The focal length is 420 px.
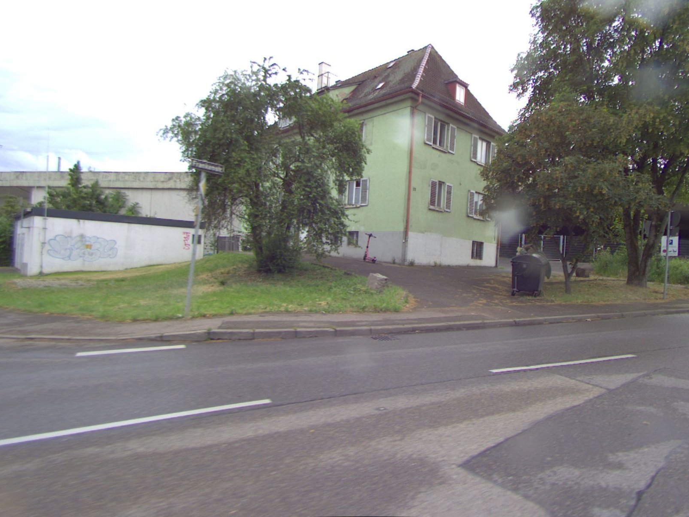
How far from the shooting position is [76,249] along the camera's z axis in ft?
82.4

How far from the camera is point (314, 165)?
1387 cm

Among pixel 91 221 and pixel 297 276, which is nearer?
pixel 297 276

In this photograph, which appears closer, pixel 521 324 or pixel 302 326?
pixel 302 326

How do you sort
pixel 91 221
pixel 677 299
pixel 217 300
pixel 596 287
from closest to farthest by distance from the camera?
pixel 217 300 < pixel 677 299 < pixel 596 287 < pixel 91 221

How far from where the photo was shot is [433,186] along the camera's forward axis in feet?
67.6

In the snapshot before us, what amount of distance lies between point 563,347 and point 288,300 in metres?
6.42

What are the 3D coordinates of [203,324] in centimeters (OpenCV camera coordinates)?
(-262, 118, 808)

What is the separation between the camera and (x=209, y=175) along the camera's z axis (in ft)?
43.7

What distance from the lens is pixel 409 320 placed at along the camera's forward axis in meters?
9.35

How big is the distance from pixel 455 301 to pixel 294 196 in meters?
5.74

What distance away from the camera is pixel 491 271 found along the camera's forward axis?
18898 mm

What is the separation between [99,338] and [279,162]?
7841 millimetres

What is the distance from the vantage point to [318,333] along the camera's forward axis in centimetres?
828

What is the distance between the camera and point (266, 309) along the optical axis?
9586 mm

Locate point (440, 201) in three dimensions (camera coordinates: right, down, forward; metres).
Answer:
(4.85, -2.75, 21.07)

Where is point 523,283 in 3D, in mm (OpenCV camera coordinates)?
(6182, 816, 14287)

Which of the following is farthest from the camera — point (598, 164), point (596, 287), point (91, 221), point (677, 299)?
point (91, 221)

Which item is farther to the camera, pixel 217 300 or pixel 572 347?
pixel 217 300

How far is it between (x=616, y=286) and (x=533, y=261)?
204 inches

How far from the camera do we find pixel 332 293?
1190 centimetres

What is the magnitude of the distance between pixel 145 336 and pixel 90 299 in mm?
4317

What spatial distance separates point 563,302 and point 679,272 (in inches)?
663
